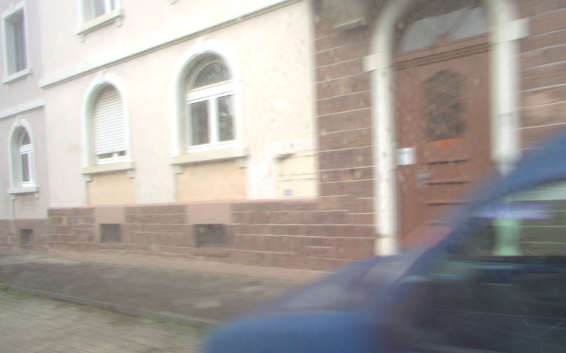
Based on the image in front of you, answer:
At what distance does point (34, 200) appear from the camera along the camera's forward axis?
12108 millimetres

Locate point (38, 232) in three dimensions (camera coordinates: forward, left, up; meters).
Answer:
(11.83, 6.54, -1.50)

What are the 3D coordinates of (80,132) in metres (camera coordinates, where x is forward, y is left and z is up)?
(10.04, 4.56, 0.92)

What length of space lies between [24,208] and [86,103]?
4709mm

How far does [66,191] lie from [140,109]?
3.33 m

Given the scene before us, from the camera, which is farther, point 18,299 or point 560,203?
point 18,299

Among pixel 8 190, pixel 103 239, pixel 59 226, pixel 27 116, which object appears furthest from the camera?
pixel 8 190

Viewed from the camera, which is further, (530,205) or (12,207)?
(12,207)

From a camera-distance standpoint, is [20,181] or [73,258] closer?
[73,258]

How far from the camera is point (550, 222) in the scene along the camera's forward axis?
43.5 inches

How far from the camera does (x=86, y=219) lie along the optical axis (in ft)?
32.2

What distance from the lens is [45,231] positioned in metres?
11.6

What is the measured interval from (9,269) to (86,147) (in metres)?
2.92

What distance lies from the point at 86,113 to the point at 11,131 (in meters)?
4.54

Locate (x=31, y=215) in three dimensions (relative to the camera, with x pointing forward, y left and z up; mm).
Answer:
(12227, 6928, -1084)

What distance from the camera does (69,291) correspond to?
6630 mm

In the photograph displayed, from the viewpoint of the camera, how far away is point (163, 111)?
27.0ft

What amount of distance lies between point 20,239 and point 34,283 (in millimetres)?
5883

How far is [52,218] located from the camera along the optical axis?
10752 mm

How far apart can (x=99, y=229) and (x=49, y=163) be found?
2768 millimetres

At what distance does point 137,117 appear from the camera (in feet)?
28.5

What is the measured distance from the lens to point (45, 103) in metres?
11.5

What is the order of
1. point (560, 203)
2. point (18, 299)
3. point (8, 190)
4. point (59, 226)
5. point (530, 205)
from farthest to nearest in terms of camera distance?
point (8, 190) > point (59, 226) > point (18, 299) > point (560, 203) > point (530, 205)
